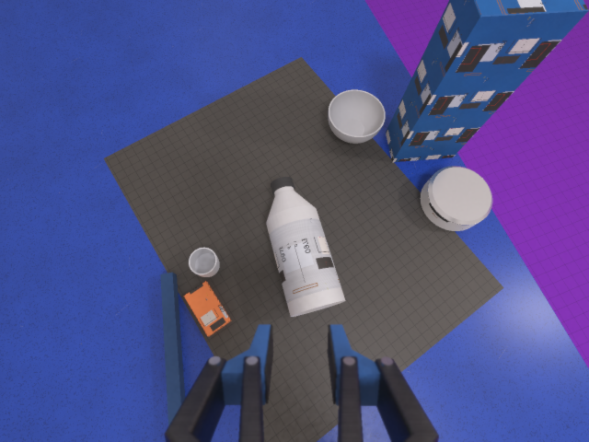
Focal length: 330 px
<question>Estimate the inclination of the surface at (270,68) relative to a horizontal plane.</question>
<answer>2 deg</answer>
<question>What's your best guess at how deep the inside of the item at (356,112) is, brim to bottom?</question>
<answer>1.5 in</answer>
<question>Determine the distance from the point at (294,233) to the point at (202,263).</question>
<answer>5.2 in</answer>
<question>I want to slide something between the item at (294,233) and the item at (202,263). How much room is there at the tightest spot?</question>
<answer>2.7 in</answer>
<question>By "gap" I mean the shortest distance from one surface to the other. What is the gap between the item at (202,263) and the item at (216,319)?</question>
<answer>0.2 in</answer>
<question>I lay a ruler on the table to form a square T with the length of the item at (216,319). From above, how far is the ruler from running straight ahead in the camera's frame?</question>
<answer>55 deg</answer>
